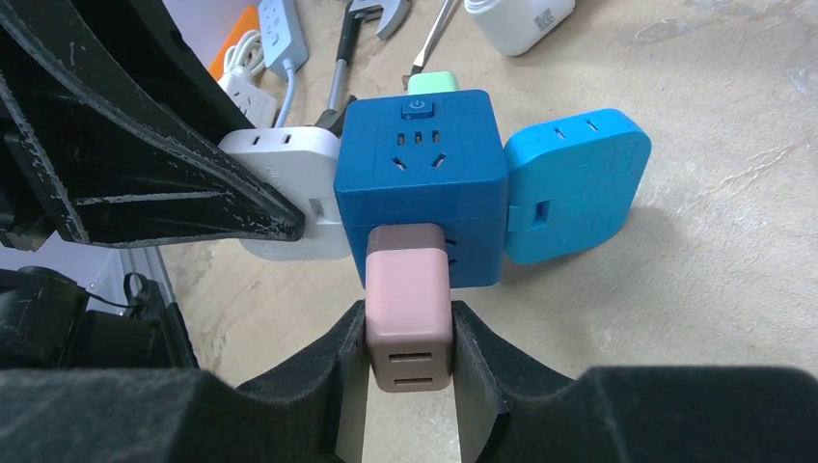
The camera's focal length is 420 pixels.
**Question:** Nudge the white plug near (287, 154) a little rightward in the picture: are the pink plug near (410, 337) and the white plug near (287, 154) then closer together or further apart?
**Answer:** closer together

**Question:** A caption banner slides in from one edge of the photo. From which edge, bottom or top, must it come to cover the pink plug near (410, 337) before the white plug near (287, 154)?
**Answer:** bottom

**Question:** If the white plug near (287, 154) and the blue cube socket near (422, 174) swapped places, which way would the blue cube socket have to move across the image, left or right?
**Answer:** left

